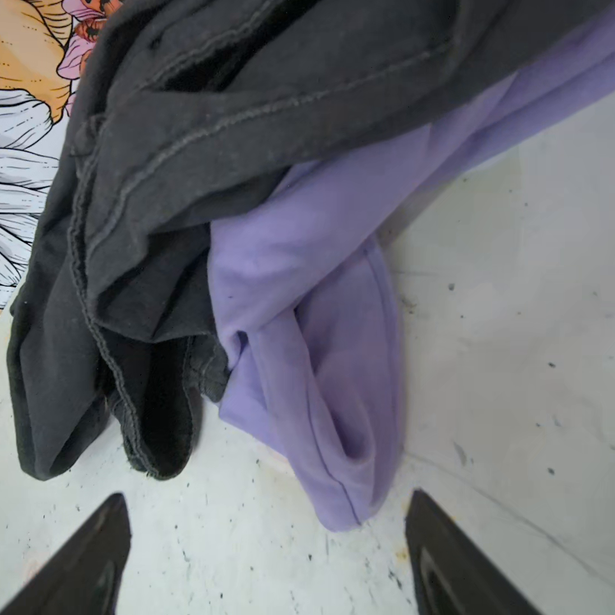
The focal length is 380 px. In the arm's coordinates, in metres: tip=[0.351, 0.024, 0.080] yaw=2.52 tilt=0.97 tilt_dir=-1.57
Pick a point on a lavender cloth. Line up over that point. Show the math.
Lavender cloth: pixel (301, 291)
Going straight down, the gripper lands at: (339, 489)
Gap right in the image ≈ -0.003 m
Gap up in the image ≈ 0.061 m
Image right, in the arm's axes = (cos(yaw), sin(yaw)) = (cos(2.52), sin(2.52)) = (-0.813, 0.582)
Image up, in the arm's axes = (-sin(yaw), cos(yaw)) = (-0.582, -0.813)
Move = gap right × image right + gap up × image up = -0.003 × (-0.813, 0.582) + 0.061 × (-0.582, -0.813) = (-0.033, -0.051) m
Target = tip + move = (0.351, 0.024) + (-0.033, -0.051) = (0.318, -0.027) m
Distance to move = √((-0.033)² + (-0.051)²) = 0.061 m
Lined up to begin with (within 0.02 m)? 0.061 ≥ 0.02, so no
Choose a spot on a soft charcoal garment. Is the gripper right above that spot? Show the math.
Soft charcoal garment: pixel (274, 55)
Going straight down, the gripper lands at: (339, 489)
Gap right in the image ≈ 0.014 m (measured in the arm's xy plane; from this camera angle, the point appears left of the landing spot)
Gap up in the image ≈ 0.116 m
Image right, in the arm's axes = (cos(yaw), sin(yaw)) = (cos(2.52), sin(2.52)) = (-0.813, 0.582)
Image up, in the arm's axes = (-sin(yaw), cos(yaw)) = (-0.582, -0.813)
Move = gap right × image right + gap up × image up = 0.014 × (-0.813, 0.582) + 0.116 × (-0.582, -0.813) = (-0.079, -0.086) m
Target = tip + move = (0.351, 0.024) + (-0.079, -0.086) = (0.272, -0.062) m
Distance to move = √((-0.079)² + (-0.086)²) = 0.117 m
Lined up (within 0.02 m)? 0.117 ≥ 0.02, so no
